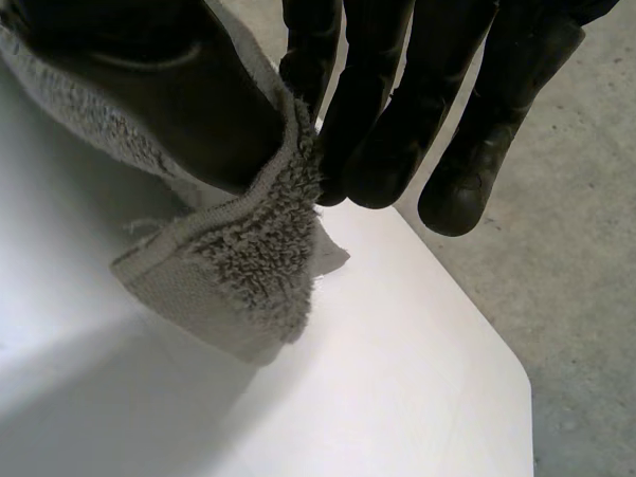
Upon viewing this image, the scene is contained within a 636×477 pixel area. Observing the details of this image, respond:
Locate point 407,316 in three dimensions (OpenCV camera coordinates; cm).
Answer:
(10.5, 9.2, 48.9)

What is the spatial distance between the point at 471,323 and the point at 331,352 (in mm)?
361

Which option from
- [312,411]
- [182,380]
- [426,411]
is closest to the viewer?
[182,380]

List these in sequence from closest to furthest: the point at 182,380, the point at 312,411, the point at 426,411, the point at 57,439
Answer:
1. the point at 57,439
2. the point at 182,380
3. the point at 312,411
4. the point at 426,411

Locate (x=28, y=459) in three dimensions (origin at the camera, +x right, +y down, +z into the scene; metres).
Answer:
(-0.120, 0.092, 0.172)

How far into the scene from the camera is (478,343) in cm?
60.2

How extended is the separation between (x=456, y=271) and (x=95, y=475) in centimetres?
61.9

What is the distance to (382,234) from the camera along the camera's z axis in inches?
23.97

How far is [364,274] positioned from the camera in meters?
0.484

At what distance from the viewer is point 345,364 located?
349mm

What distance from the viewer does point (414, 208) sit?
71.0 centimetres

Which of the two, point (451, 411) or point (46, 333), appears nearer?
point (46, 333)

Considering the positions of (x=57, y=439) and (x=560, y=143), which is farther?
(x=560, y=143)

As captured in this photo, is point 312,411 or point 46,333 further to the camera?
point 312,411

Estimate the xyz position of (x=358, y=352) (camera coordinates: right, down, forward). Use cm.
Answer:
(3.6, 10.2, 37.1)

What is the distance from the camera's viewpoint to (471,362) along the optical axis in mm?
537

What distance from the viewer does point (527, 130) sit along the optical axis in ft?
2.014

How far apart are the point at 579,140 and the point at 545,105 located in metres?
0.069

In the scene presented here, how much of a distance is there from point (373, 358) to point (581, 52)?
516 millimetres

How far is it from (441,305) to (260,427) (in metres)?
0.396

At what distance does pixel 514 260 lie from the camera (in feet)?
2.166

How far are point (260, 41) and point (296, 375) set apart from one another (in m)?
0.667

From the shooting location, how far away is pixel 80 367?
20.7 centimetres
